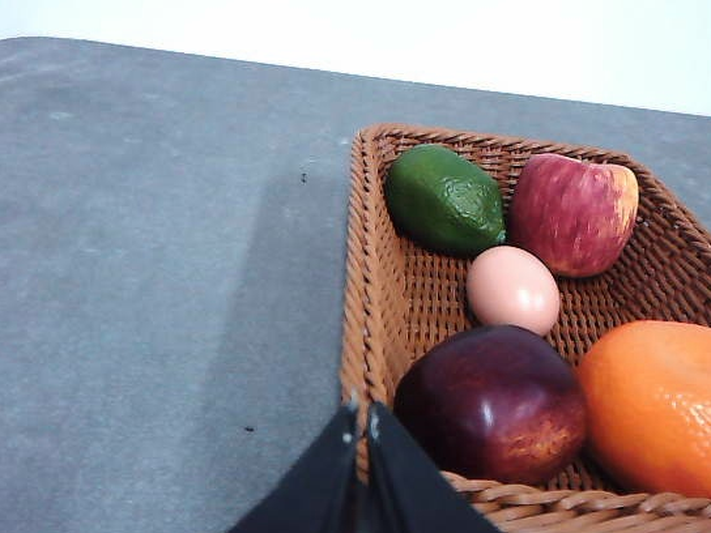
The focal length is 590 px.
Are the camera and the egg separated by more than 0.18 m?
yes
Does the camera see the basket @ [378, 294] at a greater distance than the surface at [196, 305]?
no
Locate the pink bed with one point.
I can't see the pink bed here.
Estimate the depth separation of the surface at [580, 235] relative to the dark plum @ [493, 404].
0.133 m
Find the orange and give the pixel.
[678, 409]
